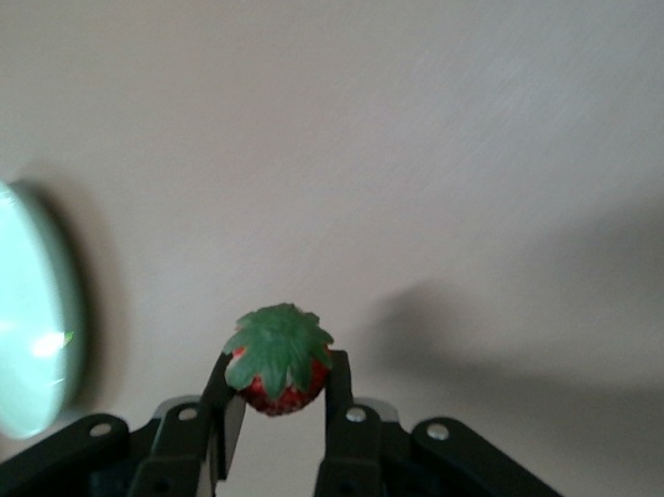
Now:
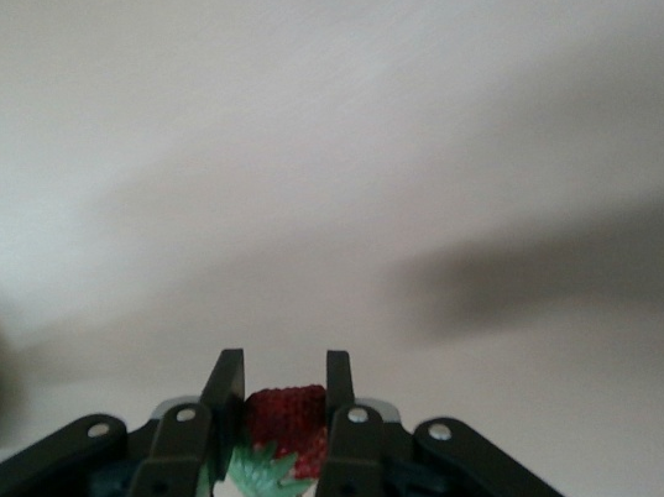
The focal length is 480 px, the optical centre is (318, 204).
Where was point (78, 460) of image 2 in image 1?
on the gripper
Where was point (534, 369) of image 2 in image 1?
out of view
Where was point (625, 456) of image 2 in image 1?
out of view
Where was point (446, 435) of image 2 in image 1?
on the gripper
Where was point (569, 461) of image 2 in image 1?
out of view
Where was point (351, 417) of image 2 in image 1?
on the gripper
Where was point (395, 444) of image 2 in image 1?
on the gripper
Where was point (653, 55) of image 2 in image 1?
out of view
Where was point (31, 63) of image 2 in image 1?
out of view
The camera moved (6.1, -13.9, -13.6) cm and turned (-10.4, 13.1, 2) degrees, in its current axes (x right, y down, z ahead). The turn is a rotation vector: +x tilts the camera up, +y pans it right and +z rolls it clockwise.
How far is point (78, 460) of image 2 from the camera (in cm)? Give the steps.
Match in image 1: it moves with the camera, so can't triangulate
Depth by eye: about 10.0 cm
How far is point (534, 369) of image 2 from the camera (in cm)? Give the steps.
Match in image 1: out of view, so can't triangulate
Depth by eye: about 23.4 cm
